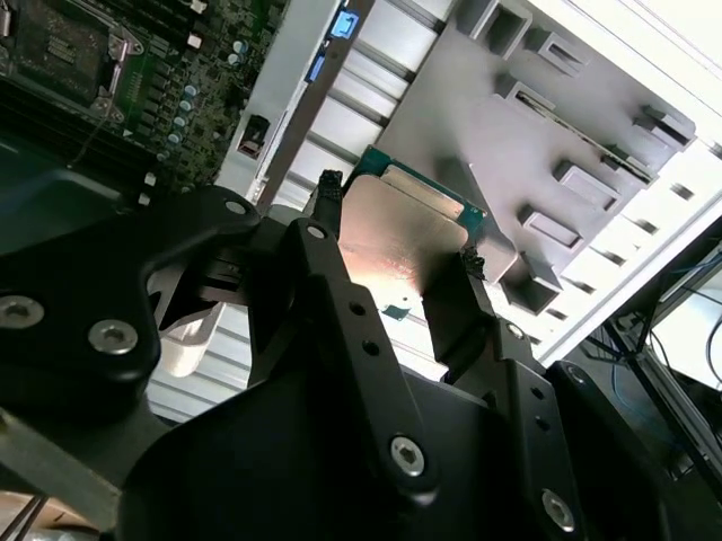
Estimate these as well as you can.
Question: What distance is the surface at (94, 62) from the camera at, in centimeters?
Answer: ~32.1 cm

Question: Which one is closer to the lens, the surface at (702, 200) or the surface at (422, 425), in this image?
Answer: the surface at (422, 425)

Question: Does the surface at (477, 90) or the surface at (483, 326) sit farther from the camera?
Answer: the surface at (477, 90)

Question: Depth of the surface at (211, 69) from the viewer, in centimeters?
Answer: ~32.3 cm

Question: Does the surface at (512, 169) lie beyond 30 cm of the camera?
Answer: yes

